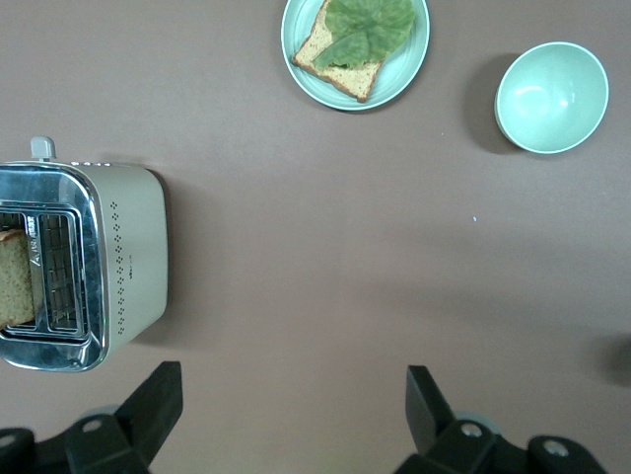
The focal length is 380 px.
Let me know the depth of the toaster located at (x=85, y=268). approximately 43.8 cm
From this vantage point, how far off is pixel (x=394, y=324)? approximately 60.0 cm
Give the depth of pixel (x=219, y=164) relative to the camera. approximately 57.6 cm
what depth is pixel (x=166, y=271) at approximately 59.0 cm
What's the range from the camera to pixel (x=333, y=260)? approximately 58.9 cm
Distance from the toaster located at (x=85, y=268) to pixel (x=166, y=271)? approximately 15.7 cm
